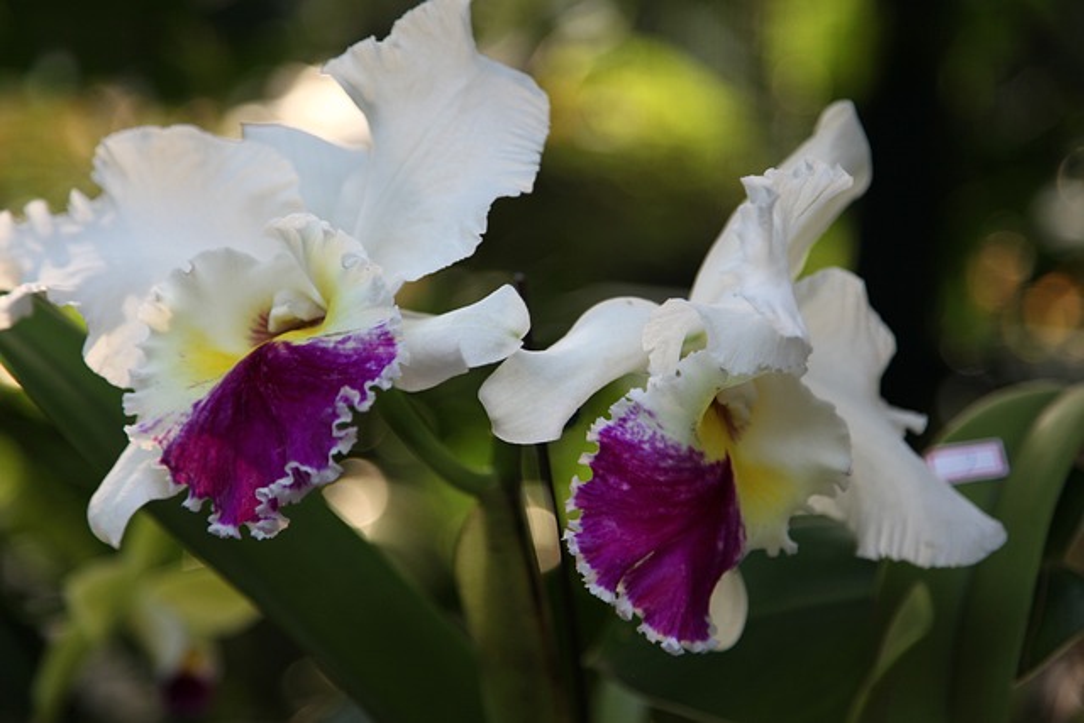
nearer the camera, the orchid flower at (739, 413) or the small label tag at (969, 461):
orchid flower
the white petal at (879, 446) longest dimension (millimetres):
91
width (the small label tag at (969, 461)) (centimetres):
1.2
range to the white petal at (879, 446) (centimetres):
57.0
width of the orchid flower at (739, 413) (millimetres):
124
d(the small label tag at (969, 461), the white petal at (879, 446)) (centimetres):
6.7
